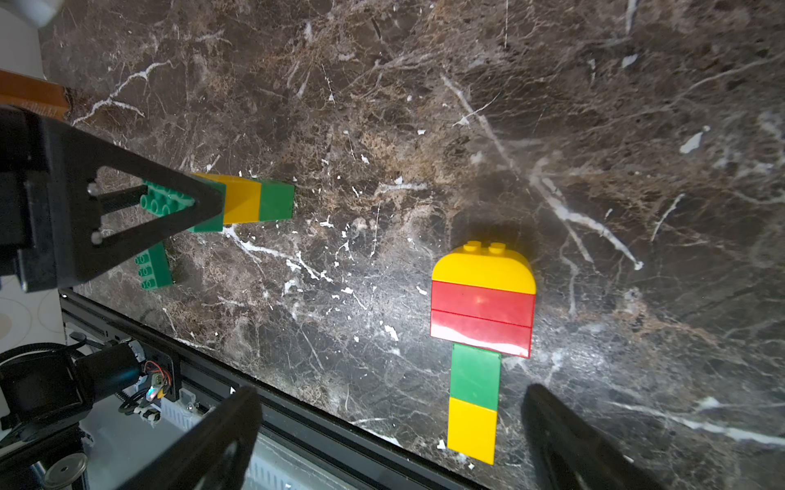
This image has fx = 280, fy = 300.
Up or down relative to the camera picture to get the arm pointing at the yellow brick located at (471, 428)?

Down.

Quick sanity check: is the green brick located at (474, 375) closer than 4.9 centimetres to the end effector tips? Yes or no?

No.

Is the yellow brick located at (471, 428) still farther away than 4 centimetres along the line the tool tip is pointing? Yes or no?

Yes.

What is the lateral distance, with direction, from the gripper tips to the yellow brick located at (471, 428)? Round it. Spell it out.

Right by five centimetres.

